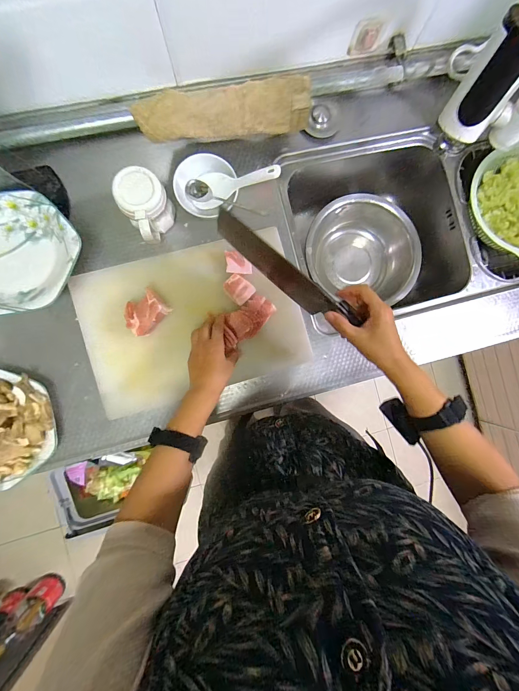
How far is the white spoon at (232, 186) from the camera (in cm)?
52.7
